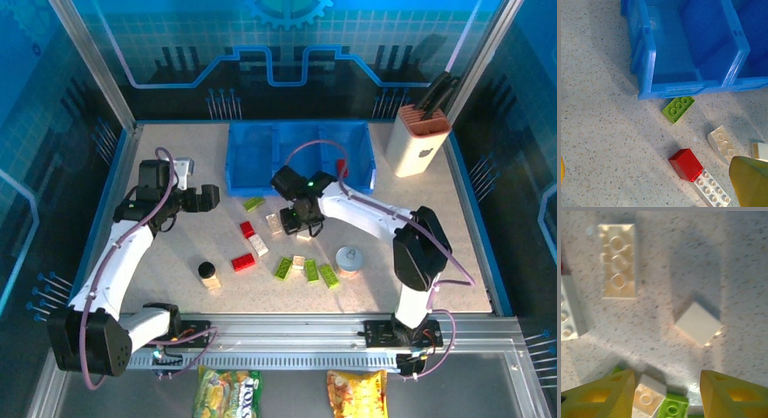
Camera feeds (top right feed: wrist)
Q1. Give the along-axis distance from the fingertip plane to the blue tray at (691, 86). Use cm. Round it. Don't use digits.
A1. nineteen centimetres

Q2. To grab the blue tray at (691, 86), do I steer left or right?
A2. right

